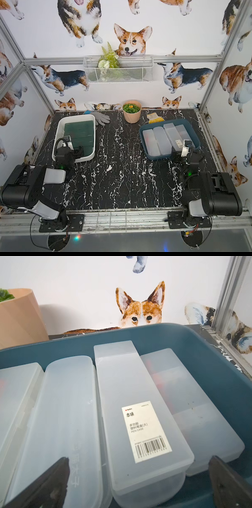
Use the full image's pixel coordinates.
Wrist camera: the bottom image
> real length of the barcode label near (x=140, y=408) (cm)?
about 5.4 cm
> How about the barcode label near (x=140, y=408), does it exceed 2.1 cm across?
yes
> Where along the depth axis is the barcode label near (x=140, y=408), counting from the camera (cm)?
about 15.1 cm
